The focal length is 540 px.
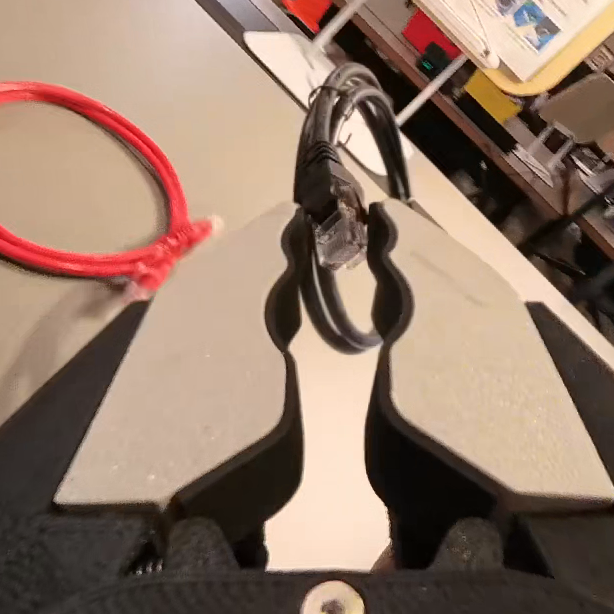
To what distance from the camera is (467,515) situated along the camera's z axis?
0.068 metres

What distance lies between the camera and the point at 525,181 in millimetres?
1648

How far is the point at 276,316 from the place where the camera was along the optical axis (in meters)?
0.097

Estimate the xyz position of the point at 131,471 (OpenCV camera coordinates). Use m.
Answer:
(-0.021, 0.020, 0.072)

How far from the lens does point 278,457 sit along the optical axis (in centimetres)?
7.4

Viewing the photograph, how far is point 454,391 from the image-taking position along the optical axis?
78 millimetres

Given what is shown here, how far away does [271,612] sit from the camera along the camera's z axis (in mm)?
54

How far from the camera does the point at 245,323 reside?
0.301ft

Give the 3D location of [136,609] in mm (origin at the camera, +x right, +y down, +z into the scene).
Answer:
(-16, 28, 55)

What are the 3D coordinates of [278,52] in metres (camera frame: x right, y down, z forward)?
(-0.032, -0.309, 0.618)

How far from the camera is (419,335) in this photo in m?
0.087

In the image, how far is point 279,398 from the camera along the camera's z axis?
0.079 m
